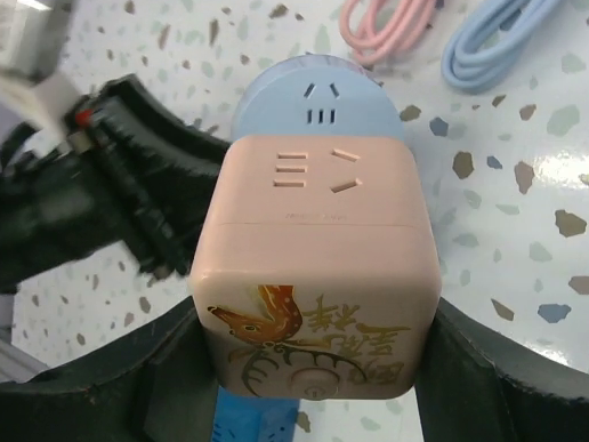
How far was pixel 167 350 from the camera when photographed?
0.091 metres

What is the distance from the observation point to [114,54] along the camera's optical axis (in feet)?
1.770

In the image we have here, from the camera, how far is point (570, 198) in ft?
0.883

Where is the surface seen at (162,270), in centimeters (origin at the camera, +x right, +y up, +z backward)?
(-7.4, -2.8, -25.7)

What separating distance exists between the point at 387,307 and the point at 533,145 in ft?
0.778

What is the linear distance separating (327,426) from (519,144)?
26.4 centimetres

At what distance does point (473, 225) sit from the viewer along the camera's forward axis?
0.993ft

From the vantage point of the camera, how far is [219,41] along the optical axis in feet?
1.454

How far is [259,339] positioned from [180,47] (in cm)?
43.4

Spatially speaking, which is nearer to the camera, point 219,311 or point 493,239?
point 219,311

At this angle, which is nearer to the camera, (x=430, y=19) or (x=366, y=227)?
(x=366, y=227)

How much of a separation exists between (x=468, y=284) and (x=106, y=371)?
27.3 cm

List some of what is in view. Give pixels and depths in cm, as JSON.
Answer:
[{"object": "pink socket", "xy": [314, 265], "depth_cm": 9.6}]

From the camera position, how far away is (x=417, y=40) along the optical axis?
31.6 cm

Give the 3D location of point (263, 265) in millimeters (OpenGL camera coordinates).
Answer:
(-7, -10, -97)

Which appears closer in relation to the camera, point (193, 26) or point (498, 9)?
point (498, 9)

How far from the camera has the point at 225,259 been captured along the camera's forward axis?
9.9 cm

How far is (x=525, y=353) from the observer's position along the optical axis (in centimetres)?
8.3
